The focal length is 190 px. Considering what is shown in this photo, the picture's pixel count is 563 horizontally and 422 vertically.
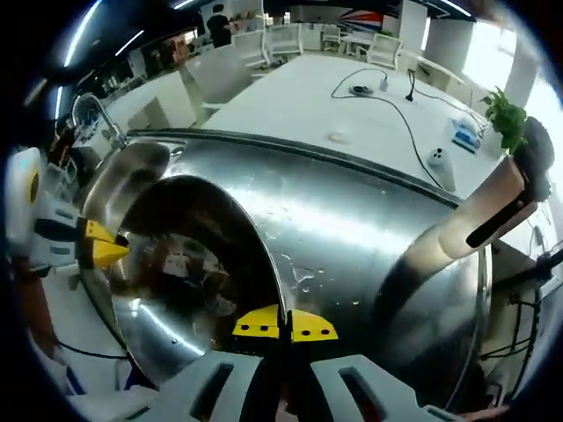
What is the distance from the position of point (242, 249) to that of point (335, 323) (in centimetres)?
14.4

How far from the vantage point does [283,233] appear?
0.820 feet

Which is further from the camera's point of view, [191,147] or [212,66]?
[212,66]

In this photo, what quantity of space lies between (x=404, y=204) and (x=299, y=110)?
1.316 ft

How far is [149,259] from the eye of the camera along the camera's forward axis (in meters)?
0.15

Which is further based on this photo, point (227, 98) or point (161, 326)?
point (227, 98)

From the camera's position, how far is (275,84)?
60.5cm

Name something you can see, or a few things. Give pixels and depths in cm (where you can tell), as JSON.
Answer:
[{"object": "bowl", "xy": [189, 281], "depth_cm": 15.3}, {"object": "faucet", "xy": [106, 120]}, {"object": "sink", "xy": [131, 171]}, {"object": "white table", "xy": [343, 114], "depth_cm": 46.8}, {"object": "potted plant", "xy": [508, 113]}]

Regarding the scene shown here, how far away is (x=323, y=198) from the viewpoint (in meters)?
0.27

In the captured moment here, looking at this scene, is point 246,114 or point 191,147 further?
point 246,114

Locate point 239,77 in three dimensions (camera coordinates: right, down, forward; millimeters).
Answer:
(-364, -1011, 1031)

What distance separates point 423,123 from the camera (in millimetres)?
465

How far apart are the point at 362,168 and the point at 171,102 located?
204.1cm

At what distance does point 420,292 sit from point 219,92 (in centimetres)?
136.3

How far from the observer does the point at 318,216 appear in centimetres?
25.9

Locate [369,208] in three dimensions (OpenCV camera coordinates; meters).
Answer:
(0.119, -0.013, 0.261)

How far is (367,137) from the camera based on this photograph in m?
0.41

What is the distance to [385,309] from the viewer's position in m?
0.19
